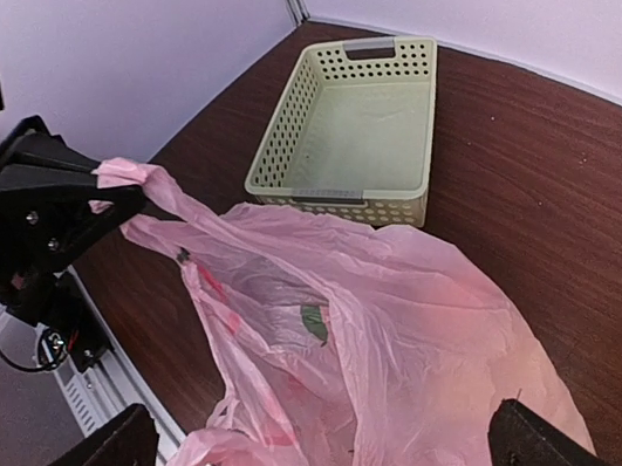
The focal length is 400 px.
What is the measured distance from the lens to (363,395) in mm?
225

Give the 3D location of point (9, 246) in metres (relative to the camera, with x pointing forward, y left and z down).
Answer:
(0.170, 0.161, 0.009)

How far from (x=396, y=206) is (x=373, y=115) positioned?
21.1 centimetres

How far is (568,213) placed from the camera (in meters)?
0.396

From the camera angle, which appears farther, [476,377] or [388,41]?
[388,41]

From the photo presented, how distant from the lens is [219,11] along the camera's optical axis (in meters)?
0.701

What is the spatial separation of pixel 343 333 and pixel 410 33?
0.647 meters

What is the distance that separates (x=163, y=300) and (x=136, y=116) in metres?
0.376

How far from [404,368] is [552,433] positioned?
189mm

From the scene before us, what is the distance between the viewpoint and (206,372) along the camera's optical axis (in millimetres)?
435

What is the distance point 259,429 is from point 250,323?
73 mm

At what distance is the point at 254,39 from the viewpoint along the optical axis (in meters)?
0.796

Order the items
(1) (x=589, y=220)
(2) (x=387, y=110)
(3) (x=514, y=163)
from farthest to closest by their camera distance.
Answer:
(2) (x=387, y=110)
(3) (x=514, y=163)
(1) (x=589, y=220)

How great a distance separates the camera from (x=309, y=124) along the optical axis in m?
0.592

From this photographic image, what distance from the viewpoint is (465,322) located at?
28.2 centimetres

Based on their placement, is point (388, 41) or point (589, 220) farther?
point (388, 41)

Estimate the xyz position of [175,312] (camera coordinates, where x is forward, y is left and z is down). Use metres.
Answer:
(0.495, 0.178, 0.104)

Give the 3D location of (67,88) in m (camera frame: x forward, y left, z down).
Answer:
(0.555, 0.414, -0.241)

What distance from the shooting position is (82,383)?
0.473 meters

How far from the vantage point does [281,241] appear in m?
0.269

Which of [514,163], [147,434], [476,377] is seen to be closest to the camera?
[147,434]

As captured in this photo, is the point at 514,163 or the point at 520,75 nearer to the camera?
the point at 514,163

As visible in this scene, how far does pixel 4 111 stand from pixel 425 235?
25.34 inches
